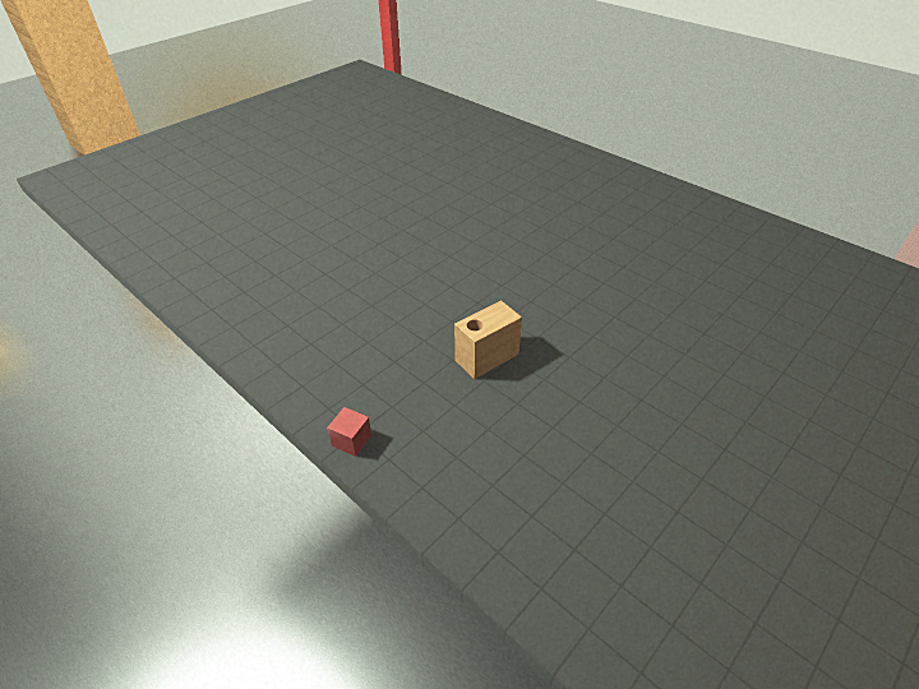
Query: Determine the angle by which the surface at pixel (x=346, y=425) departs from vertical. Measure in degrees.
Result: 90°
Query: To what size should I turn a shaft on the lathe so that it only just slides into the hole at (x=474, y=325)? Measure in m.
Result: 0.021 meters
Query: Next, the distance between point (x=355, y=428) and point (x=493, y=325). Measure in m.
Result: 0.209 meters
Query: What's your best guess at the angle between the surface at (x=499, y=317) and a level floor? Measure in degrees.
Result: 0°
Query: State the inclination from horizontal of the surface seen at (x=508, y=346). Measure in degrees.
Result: 90°
